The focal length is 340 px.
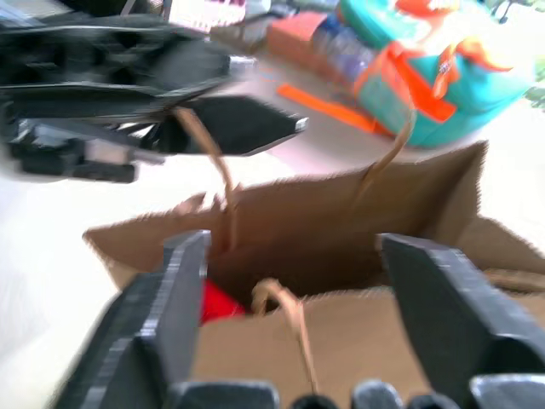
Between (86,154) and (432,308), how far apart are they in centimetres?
12.8

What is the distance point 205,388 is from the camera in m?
0.05

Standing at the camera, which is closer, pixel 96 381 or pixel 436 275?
pixel 96 381

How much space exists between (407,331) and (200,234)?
6.5 cm

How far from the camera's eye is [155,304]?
6.7 centimetres

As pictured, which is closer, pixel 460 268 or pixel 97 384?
pixel 97 384

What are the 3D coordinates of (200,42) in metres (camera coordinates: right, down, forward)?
(-0.020, -0.048, 0.099)

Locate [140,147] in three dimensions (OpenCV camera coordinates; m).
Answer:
(-0.055, -0.024, 0.144)

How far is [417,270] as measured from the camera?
8.5 cm

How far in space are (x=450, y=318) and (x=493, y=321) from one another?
0.035 ft

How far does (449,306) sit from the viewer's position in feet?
0.24

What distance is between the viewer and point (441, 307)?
0.07m

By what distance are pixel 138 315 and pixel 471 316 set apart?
0.07 m

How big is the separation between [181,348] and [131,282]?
19mm

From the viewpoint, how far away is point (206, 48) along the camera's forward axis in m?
0.10

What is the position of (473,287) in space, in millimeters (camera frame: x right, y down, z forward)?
(43, 17, 70)

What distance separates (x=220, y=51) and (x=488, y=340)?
98 millimetres

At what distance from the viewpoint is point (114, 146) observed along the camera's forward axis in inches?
5.05

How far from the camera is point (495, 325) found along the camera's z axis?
6.1cm

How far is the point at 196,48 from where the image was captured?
9.9 centimetres
